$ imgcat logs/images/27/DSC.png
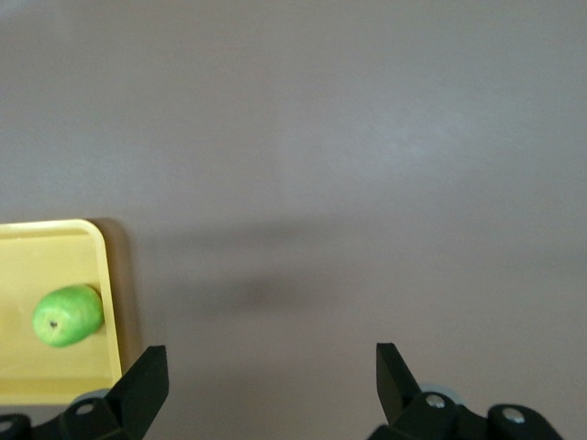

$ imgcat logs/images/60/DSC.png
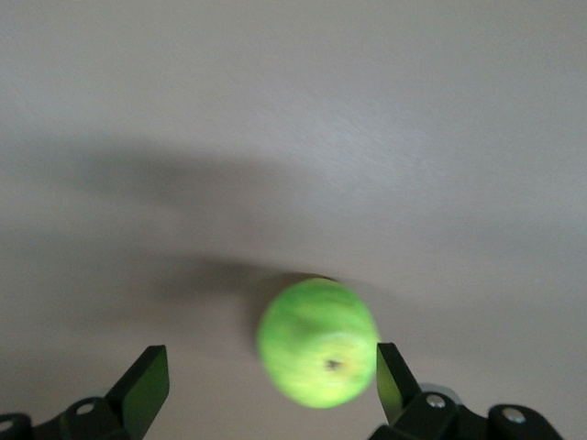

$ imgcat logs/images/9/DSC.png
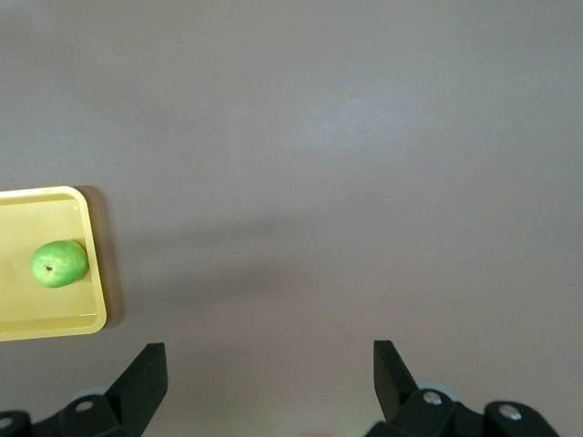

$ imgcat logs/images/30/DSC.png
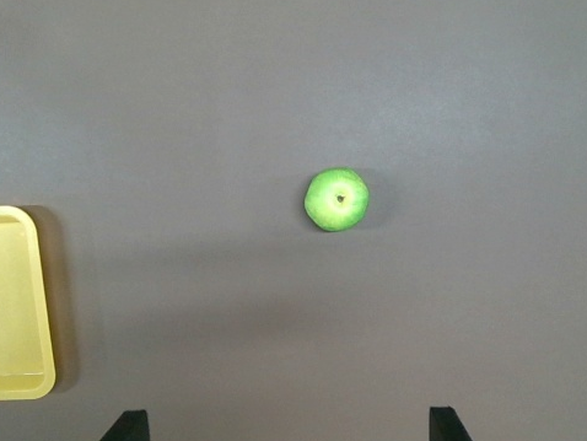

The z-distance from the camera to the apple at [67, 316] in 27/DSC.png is 17.4 in.
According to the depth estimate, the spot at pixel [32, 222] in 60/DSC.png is 9.7 in from the camera.
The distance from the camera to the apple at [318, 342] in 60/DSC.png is 7.9 in.
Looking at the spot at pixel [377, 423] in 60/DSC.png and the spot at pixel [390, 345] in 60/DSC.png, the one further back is the spot at pixel [377, 423] in 60/DSC.png.
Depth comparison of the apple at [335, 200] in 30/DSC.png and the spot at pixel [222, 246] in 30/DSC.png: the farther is the spot at pixel [222, 246] in 30/DSC.png.
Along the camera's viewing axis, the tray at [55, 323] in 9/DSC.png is 25.0 in out.
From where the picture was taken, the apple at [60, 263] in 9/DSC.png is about 22.0 in away.
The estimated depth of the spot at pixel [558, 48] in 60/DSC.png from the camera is 9.7 in.
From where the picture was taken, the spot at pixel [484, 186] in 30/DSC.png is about 23.6 in away.
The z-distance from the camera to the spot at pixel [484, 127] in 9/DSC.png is 22.8 in.
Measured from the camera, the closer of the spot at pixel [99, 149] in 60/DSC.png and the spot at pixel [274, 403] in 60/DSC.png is the spot at pixel [99, 149] in 60/DSC.png.
